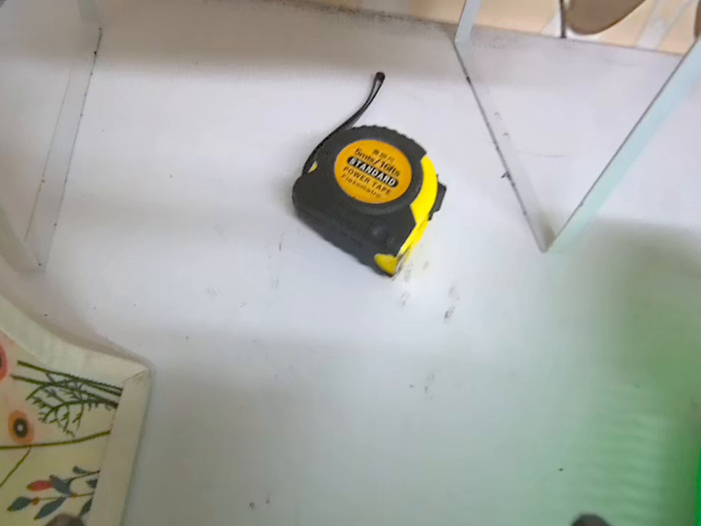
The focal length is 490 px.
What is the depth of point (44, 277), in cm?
24.1
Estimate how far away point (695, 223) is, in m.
0.317
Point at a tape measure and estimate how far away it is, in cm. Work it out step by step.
Position in the image: (366, 191)
Edge pixels: (328, 135), (430, 218)
Size in the image = sqrt((430 - 328)^2 + (218 - 135)^2) = 132 px
Actual size: about 7.2 cm
Depth = focal length * actual size / size in the image = 490 * 7.2 / 132 = 26.7 cm
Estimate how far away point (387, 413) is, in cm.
22.4
